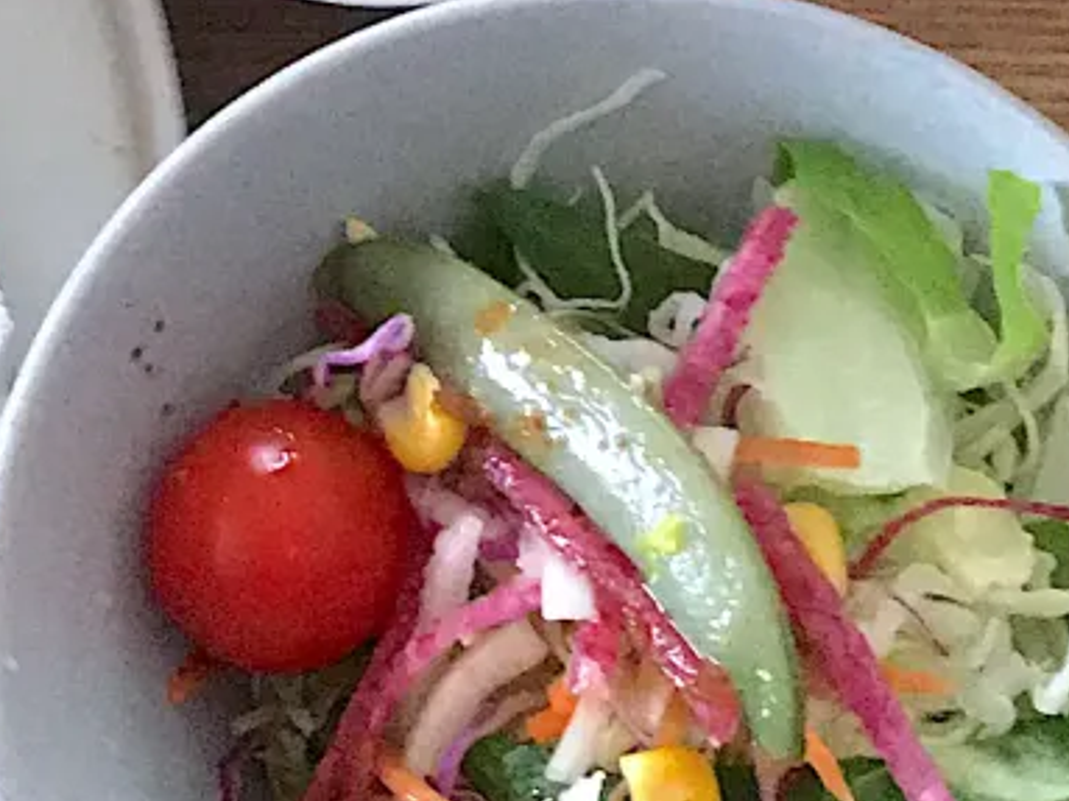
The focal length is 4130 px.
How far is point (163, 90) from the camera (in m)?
0.470
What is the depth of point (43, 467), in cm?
40.1
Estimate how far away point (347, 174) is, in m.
0.418
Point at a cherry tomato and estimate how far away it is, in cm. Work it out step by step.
Location: (280, 537)
Opposite edges: (247, 668), (314, 408)
Size in pixels = sqrt((314 - 247)**2 + (668 - 408)**2) = 268 px
Actual size ~ 2.7 cm
Depth = focal length * actual size / size in pixels = 4130 * 2.7 / 268 = 41.6 cm
